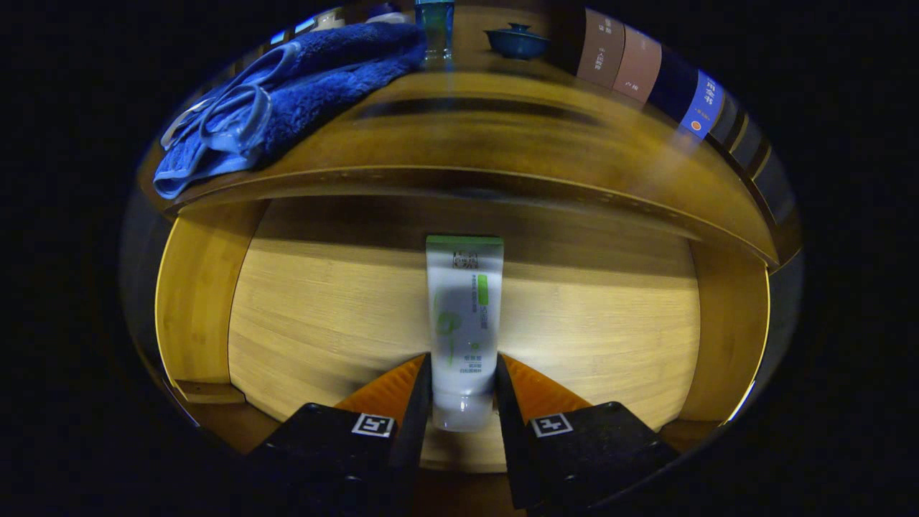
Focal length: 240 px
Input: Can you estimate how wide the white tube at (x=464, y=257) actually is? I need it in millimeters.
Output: 37 millimeters
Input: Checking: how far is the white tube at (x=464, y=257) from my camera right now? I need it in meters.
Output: About 0.136 meters.
